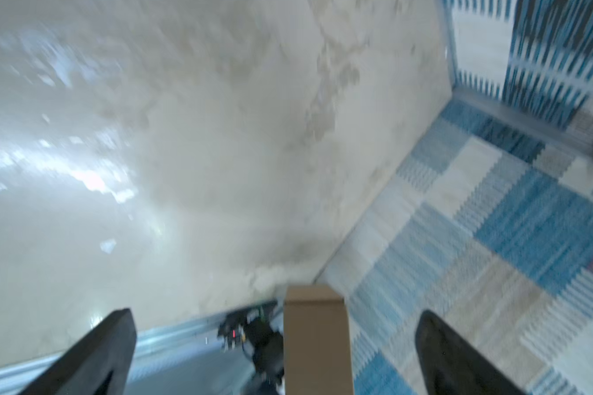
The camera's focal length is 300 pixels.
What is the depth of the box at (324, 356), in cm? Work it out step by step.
True span ≈ 5.0 cm
Opposite edges: (284, 357), (351, 356)
Span in pixels = √((351 − 284)² + (357 − 356)²) = 67 px
Distance from the camera = focal length × true span ÷ span in pixels = 300 × 5.0 ÷ 67 = 22.4 cm
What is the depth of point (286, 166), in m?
0.503
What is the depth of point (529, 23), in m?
0.495
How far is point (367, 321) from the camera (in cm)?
88.4
